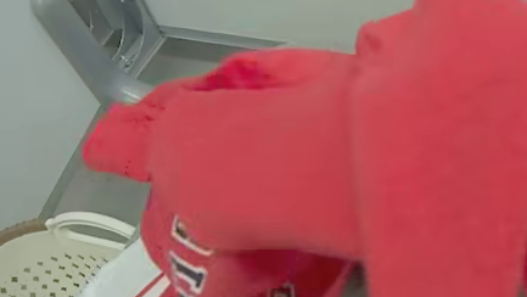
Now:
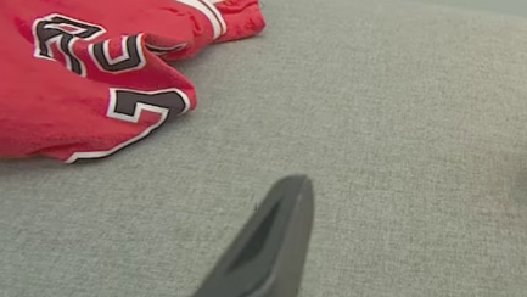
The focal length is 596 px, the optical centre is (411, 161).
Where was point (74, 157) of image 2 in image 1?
out of view
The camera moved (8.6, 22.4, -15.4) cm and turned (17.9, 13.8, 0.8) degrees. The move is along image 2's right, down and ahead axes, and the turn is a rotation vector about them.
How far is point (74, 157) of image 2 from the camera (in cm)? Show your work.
In image 1: out of view, so can't triangulate
Depth by eye ≈ 27.2 cm
